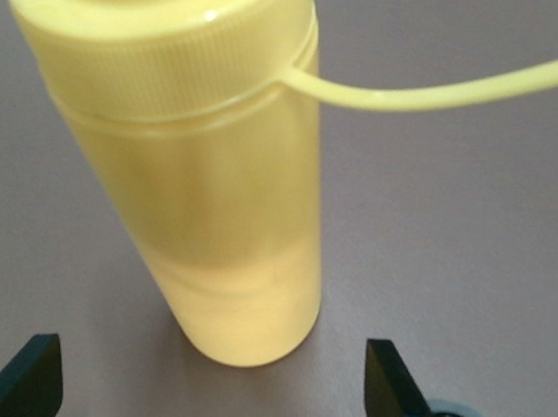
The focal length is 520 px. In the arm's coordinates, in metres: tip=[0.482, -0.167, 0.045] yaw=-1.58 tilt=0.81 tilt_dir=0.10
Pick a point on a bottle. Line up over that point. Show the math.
Bottle: at (189, 146)
Where the gripper would land: (239, 395)
Offset right in the image ≈ 0.009 m, after correcting for the viewing angle (in raw pixels, the point is left of the landing spot)
Offset up in the image ≈ 0.010 m
Image right, in the arm's axes = (cos(yaw), sin(yaw)) = (cos(-1.58), sin(-1.58)) = (-0.009, -1.000)
Image up, in the arm's axes = (-sin(yaw), cos(yaw)) = (1.000, -0.009)
Move = offset right × image right + offset up × image up = 0.009 × (-0.009, -1.000) + 0.010 × (1.000, -0.009) = (0.010, -0.009) m
Goal = tip + move = (0.482, -0.167) + (0.010, -0.009) = (0.492, -0.176) m
Distance to move = √(0.010² + (-0.009)²) = 0.013 m
Lined up already (within 0.02 m)? 0.013 < 0.02, so yes
